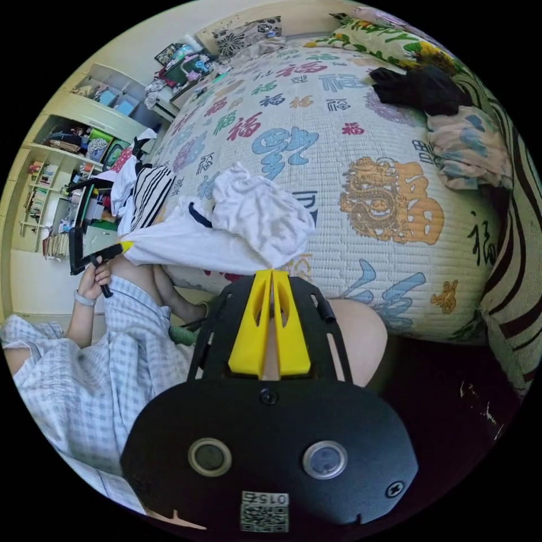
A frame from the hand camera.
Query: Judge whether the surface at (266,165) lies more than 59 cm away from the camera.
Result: No
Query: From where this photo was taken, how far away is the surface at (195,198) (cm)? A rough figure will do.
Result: Around 38 cm
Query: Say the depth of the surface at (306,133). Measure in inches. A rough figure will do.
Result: Around 10 in
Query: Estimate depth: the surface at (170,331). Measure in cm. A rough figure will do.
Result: Around 41 cm
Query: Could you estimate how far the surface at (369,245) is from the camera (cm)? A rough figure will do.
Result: Around 21 cm
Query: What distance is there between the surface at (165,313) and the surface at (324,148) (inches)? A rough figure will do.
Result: Around 23 in
